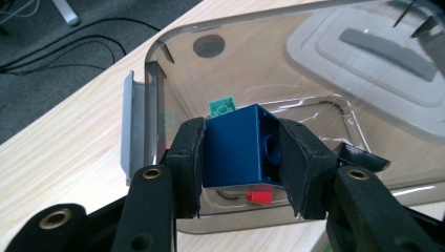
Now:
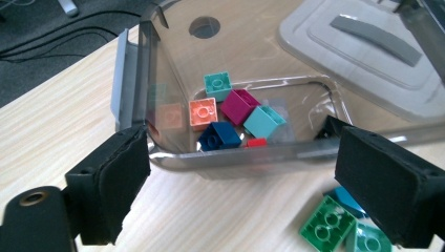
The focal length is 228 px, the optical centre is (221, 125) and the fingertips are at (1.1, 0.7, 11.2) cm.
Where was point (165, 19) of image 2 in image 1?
[170, 55]
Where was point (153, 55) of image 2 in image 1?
[161, 92]
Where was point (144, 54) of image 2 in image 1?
[151, 93]
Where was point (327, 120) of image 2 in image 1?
[342, 148]
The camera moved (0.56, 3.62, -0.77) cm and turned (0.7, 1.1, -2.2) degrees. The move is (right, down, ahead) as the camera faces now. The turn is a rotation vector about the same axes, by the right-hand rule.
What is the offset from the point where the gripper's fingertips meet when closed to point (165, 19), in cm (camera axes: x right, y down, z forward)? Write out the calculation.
In image 1: (170, 55)
Lens distortion: small
Corrected for the turn = (170, 55) rotated by (-0.7, -1.1, 2.2) degrees = (168, 56)
Parallax in y = 56 − 19 = 37 px
Pixels from centre = 56 − 125 = -69 px
Depth = (focal length × move down − pixels from centre × move ahead) ÷ parallax = (228 × 3.62 − (-69) × (-0.77)) ÷ 37 = (825.36 − 53.13) ÷ 37 = 772.23 ÷ 37 = 20.9 cm
Right of the camera = (x − centre x) × depth ÷ focal length = (165 − 221) × 20.9 ÷ 228 = -5.1 cm
Down from the camera = (y − centre y) × depth ÷ focal length = (19 − 125) × 20.9 ÷ 228 = -9.7 cm
From the fingertips = (right, down, depth) − fingertips = (-5.1, -9.7, 20.9) − (1.1, 0.7, 11.2) = (-6.2, -10.4, 9.7) cm
Would the fingertips close on that exact spot? no
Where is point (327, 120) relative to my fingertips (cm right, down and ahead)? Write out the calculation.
In image 1: (342, 148)
Lens distortion: small
Corrected for the turn = (342, 148) rotated by (-0.7, -1.1, 2.2) degrees = (336, 155)
Parallax in y = 155 − 120 = 35 px
Pixels from centre = 155 − 125 = 30 px
Depth = (focal length × move down − pixels from centre × move ahead) ÷ parallax = (228 × 3.62 − 30 × (-0.77)) ÷ 35 = (825.36 − (-23.1)) ÷ 35 = 848.46 ÷ 35 = 24.2 cm
Right of the camera ≈ 11.4 cm
Down from the camera ≈ -0.6 cm
From the fingertips = (right, down, depth) − fingertips = (11.4, -0.6, 24.2) − (1.1, 0.7, 11.2) = (10.3, -1.3, 13.0) cm
Would the fingertips close on that exact spot? no
